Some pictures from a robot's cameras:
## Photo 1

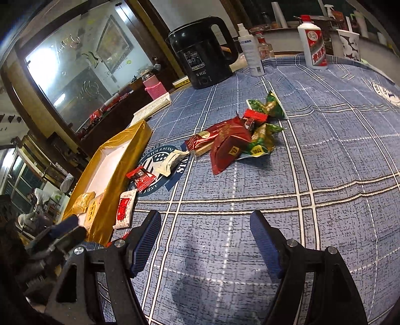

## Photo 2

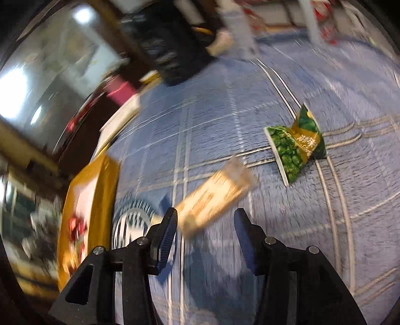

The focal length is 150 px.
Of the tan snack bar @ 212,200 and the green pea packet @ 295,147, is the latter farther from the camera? no
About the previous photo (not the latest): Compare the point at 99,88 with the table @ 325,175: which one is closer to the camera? table @ 325,175
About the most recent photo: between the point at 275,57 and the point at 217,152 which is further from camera point at 275,57
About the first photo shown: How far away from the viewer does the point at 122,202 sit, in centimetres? 22.7
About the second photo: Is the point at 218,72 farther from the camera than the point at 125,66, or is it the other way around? point at 125,66
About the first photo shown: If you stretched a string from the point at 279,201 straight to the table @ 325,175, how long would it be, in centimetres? 6.5
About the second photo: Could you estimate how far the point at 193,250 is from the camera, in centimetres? 13.1
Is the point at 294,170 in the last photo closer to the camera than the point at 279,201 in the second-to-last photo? yes
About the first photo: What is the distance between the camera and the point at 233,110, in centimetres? 28.5
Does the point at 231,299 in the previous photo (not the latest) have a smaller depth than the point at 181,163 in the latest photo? yes
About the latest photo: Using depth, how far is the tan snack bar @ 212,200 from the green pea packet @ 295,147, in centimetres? 8.3
